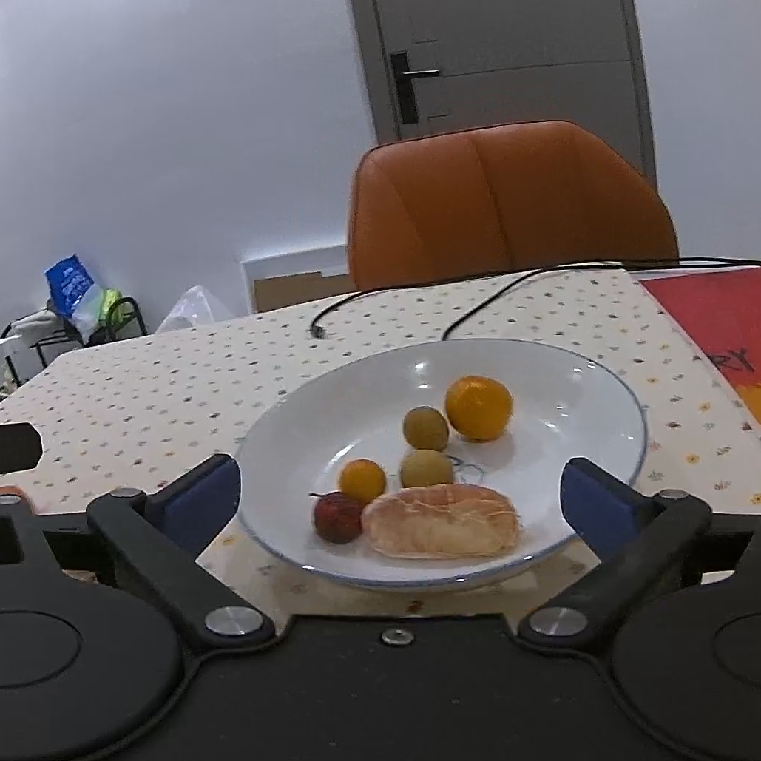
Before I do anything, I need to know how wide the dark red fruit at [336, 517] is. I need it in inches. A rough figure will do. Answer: Approx. 1 in
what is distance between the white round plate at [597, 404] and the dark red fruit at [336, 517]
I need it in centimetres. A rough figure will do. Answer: Approx. 15 cm
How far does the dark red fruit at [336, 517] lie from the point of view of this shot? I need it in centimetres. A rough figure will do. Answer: Approx. 24 cm
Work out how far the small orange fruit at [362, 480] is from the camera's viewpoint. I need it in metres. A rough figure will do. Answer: Approx. 0.26 m
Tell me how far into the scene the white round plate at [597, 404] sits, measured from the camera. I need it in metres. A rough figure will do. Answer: Approx. 0.28 m
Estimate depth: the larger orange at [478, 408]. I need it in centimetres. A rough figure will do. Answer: Approx. 29 cm
